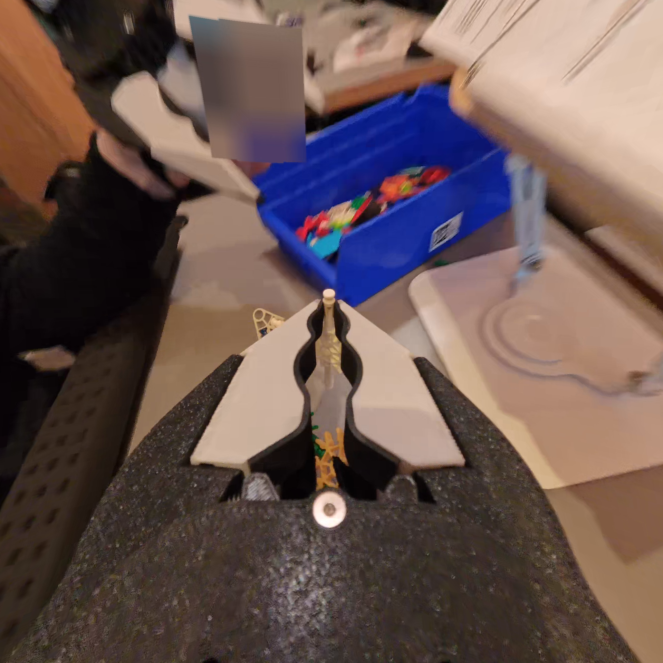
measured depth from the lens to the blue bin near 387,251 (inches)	10.9
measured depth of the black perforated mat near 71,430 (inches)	10.5
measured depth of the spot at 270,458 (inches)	2.6
